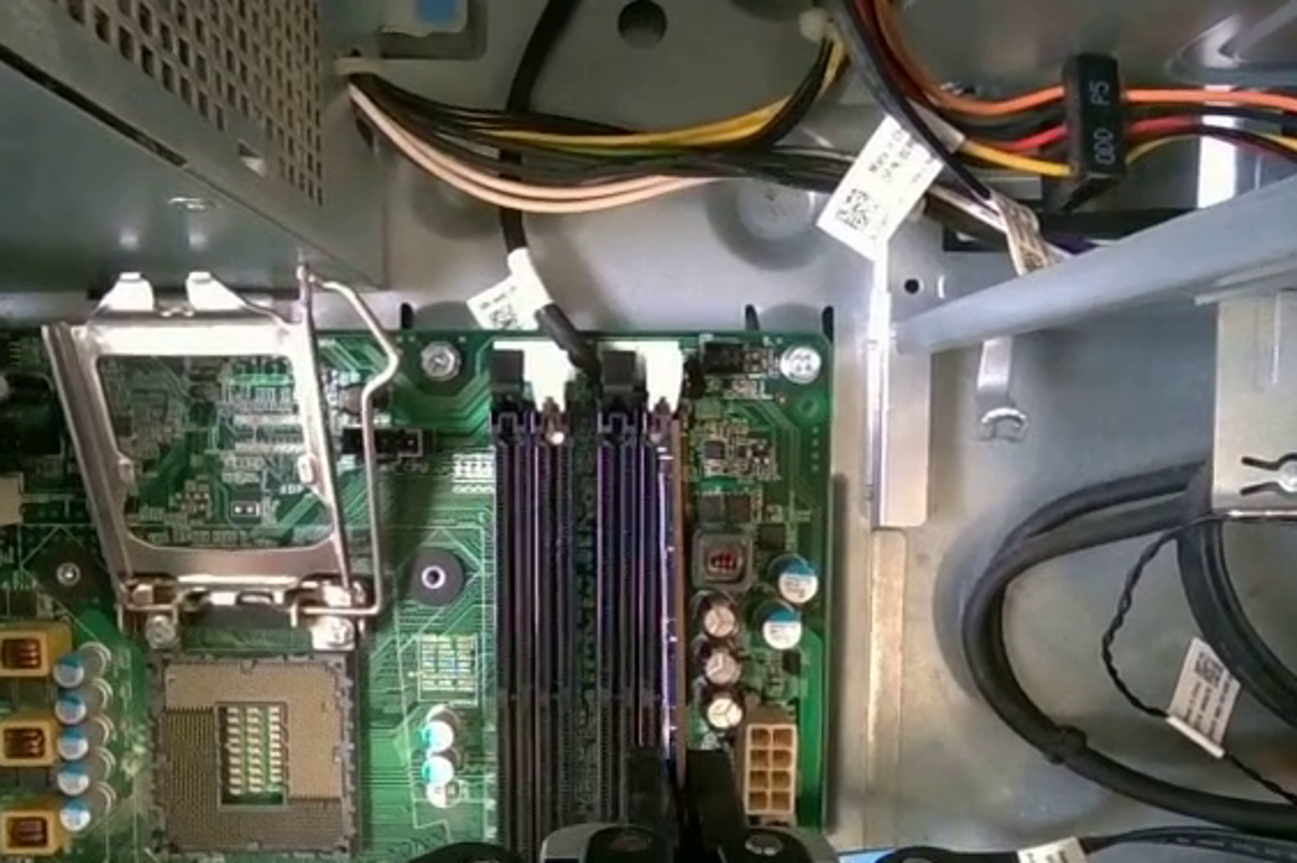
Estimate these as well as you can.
For a 4 inches opening, is the square processor socket at column 252, row 728 narrow enough? (Y/N)
Y

So how far is the square processor socket at column 252, row 728 from the green motherboard at column 88, row 829?
1.7 inches

